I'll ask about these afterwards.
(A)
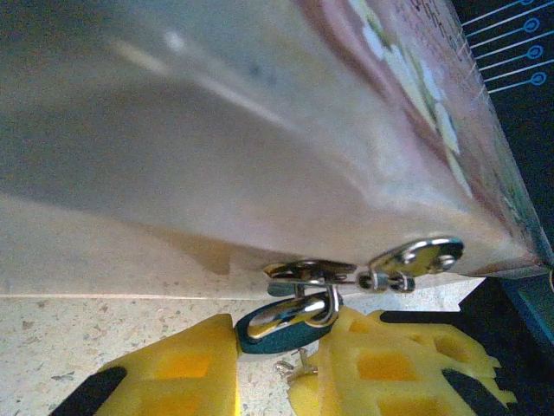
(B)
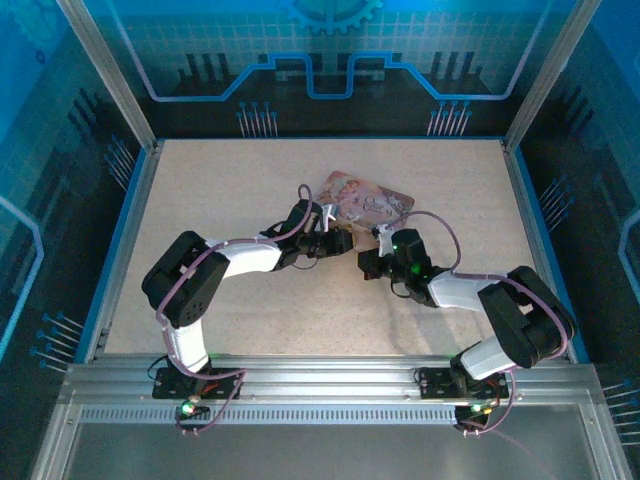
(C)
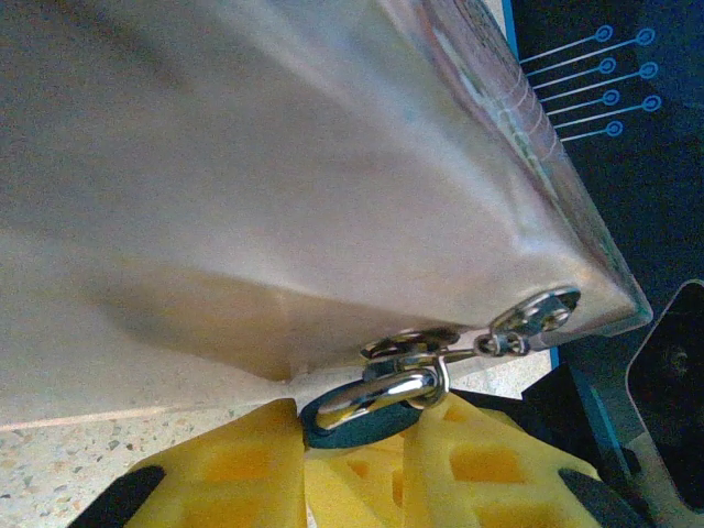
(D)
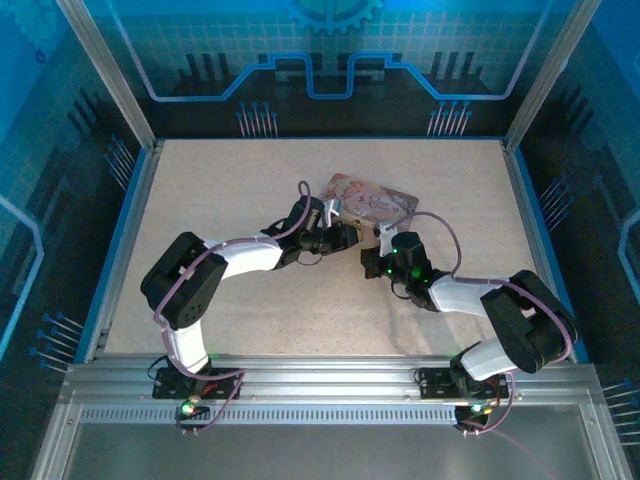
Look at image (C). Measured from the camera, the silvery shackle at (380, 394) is 6.8 centimeters away.
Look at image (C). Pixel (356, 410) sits 7.0 centimeters from the camera.
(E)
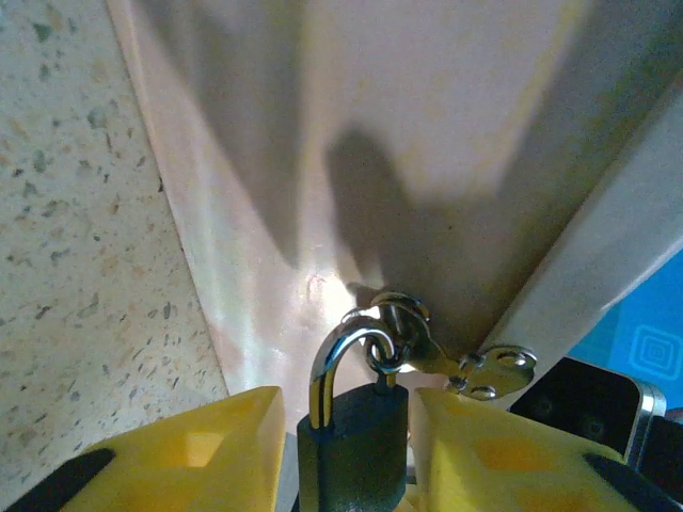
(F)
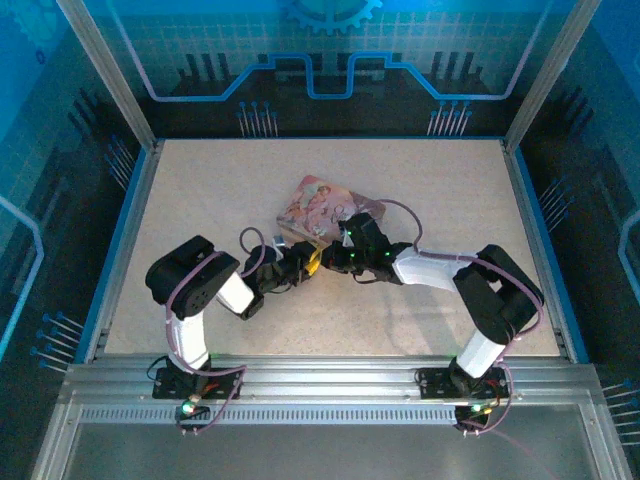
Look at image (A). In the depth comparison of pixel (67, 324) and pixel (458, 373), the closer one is pixel (458, 373).
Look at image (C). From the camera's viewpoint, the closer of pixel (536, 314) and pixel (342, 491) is pixel (536, 314).
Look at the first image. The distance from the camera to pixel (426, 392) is 5.7 centimeters.
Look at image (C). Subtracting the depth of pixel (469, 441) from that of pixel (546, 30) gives 46.7 centimeters.
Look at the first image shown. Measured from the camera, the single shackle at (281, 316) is 7.2 centimeters away.
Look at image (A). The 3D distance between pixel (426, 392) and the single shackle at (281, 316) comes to 3.0 centimeters.
